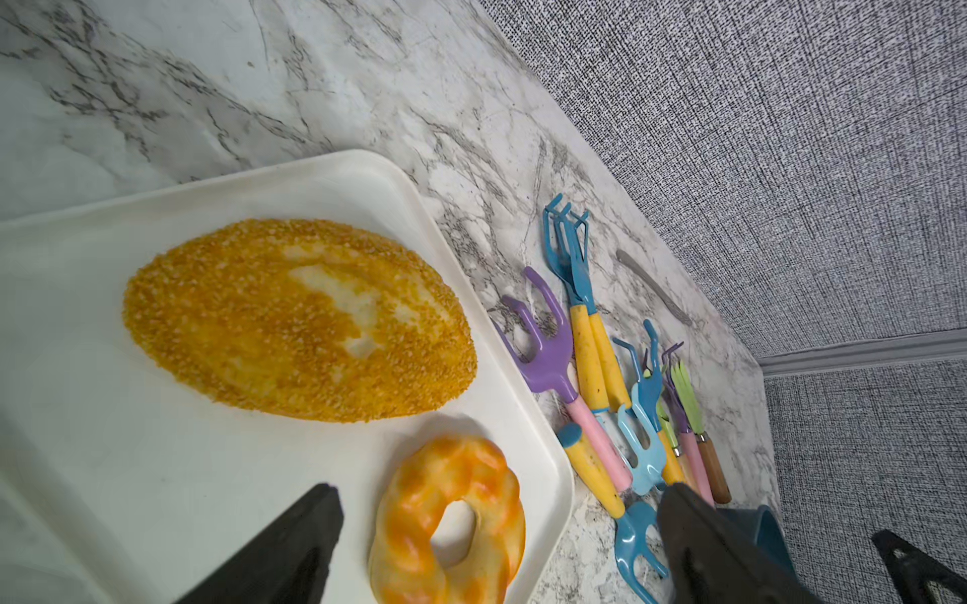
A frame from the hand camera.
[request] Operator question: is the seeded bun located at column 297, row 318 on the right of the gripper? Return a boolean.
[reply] False
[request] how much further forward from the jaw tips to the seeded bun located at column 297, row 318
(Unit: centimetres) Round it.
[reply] 6
